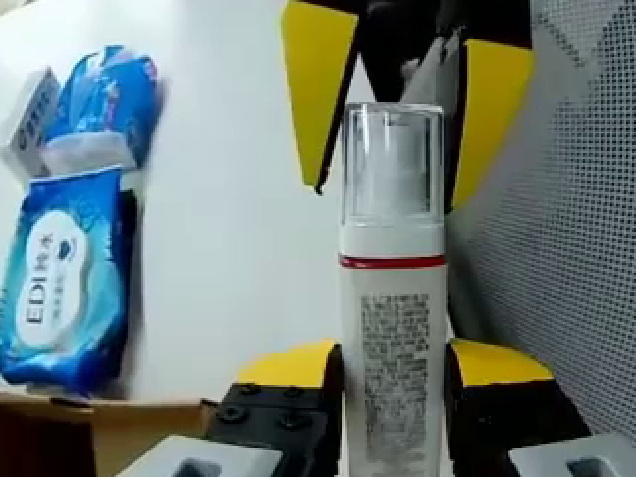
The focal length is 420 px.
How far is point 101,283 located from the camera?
270 mm

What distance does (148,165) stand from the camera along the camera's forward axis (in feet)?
1.178

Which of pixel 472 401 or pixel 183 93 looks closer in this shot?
pixel 472 401

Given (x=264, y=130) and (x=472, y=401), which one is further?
(x=264, y=130)

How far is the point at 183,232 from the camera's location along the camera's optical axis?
323mm

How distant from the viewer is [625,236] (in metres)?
0.174

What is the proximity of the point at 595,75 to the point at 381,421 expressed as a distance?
20.6 centimetres

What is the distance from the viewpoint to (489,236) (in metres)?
0.274

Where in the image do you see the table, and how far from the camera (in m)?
(214, 65), 0.423 m

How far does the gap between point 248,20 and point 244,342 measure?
0.389 metres

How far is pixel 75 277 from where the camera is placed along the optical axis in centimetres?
26.9

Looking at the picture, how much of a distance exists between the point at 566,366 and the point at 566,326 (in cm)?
2.5

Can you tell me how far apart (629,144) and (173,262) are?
31.5 cm

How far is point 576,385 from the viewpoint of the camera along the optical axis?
0.662ft

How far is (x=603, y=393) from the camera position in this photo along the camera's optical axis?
0.181 m

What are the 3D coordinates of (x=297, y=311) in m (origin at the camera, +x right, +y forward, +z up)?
(-0.015, 0.287, -0.051)

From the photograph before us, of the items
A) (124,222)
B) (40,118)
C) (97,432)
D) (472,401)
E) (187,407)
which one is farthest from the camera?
(40,118)

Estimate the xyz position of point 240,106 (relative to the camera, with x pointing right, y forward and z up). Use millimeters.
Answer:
(-79, 388, 125)
